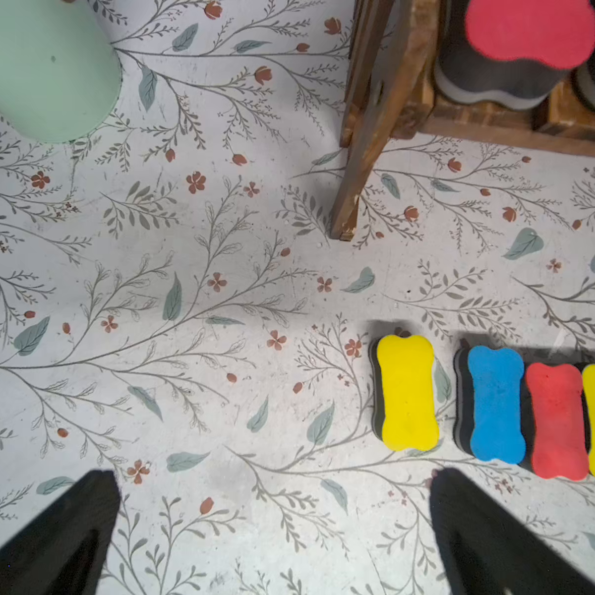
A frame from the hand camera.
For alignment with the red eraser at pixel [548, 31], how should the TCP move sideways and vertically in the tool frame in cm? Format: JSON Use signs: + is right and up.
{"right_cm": 8.0, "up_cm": 10.8}

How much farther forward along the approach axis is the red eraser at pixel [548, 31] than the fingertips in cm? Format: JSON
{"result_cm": 5.5}

